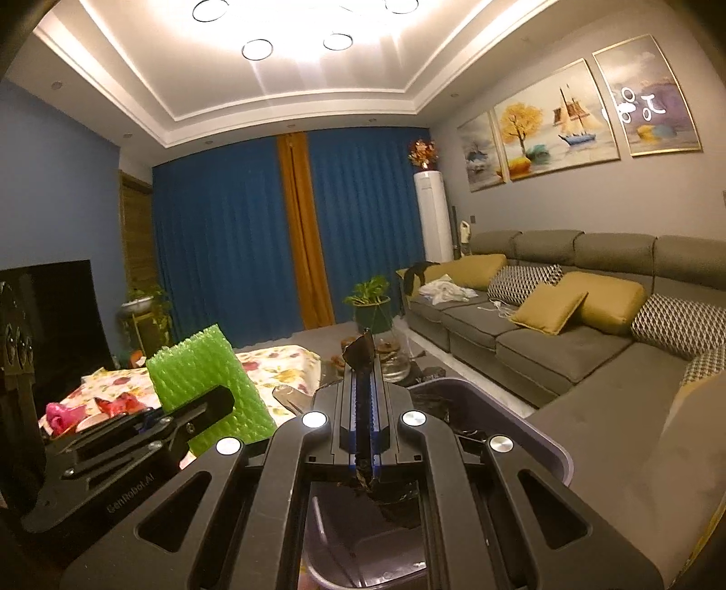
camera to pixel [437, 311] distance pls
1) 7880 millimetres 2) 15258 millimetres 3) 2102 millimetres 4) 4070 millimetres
3) 2102 millimetres
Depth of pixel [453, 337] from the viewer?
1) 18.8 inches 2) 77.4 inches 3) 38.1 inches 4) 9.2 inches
2) 77.4 inches
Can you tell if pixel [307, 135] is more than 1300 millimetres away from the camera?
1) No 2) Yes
2) Yes
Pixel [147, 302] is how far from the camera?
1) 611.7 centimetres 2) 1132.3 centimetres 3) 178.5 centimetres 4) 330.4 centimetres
3) 178.5 centimetres
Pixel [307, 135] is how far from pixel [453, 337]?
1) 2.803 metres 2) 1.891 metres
1) 2.803 metres
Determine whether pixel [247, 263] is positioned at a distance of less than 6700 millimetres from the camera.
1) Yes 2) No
1) Yes
